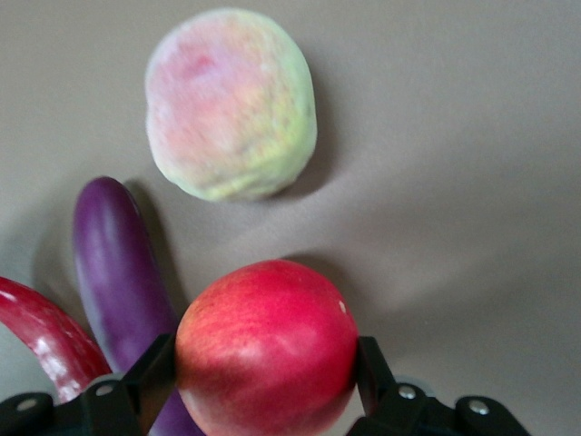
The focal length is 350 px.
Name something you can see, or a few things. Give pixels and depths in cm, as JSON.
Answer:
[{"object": "round red fruit", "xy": [267, 350], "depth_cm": 12.5}]

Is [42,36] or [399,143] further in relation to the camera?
[42,36]

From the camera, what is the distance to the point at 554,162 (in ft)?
0.527

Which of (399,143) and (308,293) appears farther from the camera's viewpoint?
(399,143)

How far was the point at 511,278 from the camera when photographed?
0.169 metres

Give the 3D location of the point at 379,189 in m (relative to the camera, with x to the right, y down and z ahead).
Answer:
(0.044, -0.015, 0.180)

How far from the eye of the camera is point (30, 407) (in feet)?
0.326

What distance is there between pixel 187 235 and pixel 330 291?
0.099 meters

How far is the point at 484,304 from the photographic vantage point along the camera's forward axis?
0.566 ft

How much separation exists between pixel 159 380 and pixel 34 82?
0.684 feet

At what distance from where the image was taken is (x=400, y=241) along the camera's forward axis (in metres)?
0.179

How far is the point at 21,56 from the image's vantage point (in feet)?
0.731

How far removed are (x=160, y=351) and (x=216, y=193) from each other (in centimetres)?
6.6

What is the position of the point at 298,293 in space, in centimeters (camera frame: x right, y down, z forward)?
(0.2, 2.9, 13.7)

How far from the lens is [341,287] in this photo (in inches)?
7.43

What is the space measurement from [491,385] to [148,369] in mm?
162

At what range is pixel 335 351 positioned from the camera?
132 millimetres

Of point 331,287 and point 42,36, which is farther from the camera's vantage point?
point 42,36
